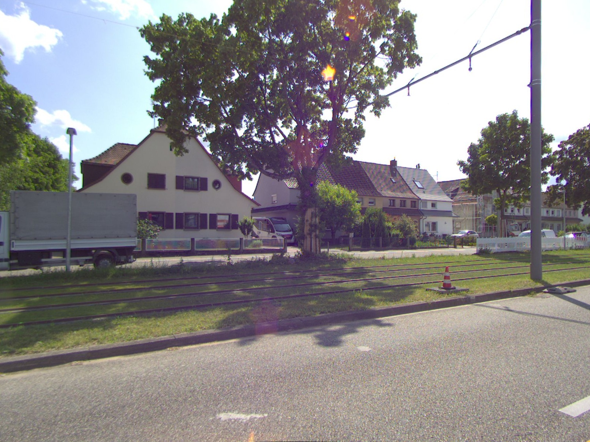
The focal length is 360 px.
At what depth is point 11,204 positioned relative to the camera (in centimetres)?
1186

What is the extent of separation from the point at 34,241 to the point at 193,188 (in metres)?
16.7

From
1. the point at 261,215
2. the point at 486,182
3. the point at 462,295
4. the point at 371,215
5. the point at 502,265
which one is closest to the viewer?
the point at 462,295

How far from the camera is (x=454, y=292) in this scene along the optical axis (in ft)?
26.8

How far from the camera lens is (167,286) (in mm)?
9737

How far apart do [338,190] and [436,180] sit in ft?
110

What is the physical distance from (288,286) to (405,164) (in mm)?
46786

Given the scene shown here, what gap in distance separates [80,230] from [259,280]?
6.90 meters

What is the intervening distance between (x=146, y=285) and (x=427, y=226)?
145ft

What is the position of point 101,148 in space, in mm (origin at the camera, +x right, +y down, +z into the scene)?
(-14901, -5346, 28285)

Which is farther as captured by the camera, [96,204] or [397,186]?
[397,186]

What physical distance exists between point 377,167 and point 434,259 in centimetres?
3255

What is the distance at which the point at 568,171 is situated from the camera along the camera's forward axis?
3524 cm

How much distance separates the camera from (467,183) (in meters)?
27.5

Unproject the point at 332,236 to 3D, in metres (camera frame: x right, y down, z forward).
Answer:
(3.76, 1.49, 36.51)

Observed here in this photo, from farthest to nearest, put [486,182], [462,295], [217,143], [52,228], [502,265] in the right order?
[486,182], [217,143], [502,265], [52,228], [462,295]

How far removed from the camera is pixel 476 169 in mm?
25309

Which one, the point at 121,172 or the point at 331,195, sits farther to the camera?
the point at 331,195

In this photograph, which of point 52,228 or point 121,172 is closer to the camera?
point 52,228

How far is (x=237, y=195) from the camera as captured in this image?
30483mm

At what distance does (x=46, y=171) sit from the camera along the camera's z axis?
37.8 metres

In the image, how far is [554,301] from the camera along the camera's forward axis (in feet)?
25.3

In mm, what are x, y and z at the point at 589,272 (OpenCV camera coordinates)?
(9651, 1631, 11758)
